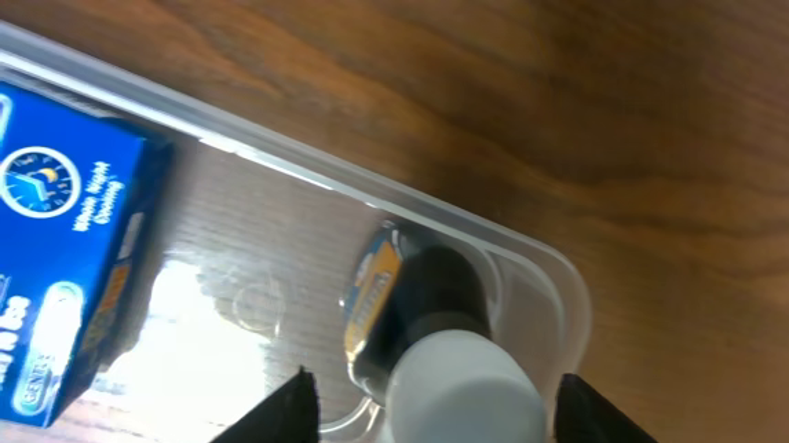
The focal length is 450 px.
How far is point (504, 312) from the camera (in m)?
0.208
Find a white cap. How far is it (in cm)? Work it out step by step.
Pixel: (463, 406)
Edges: (387, 412), (544, 412)
Size in the image = 544 − 387 = 157 px
True size ≈ 3.0 cm
Distance from the camera = focal length × true size / size in the image = 450 × 3.0 / 157 = 8.6 cm
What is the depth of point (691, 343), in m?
0.234
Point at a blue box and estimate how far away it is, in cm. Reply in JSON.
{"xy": [84, 163], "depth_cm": 13.4}
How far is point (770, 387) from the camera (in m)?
0.252
